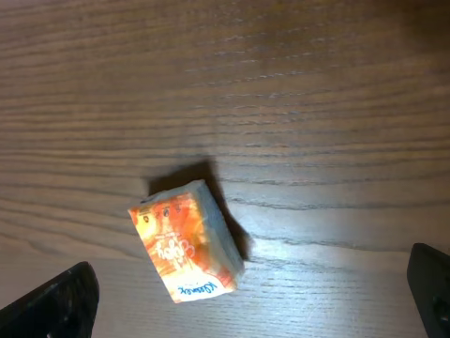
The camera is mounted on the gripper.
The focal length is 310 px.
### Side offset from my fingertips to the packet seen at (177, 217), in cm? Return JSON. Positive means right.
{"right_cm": -4.0}

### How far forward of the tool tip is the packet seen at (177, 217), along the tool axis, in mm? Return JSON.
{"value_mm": 82}

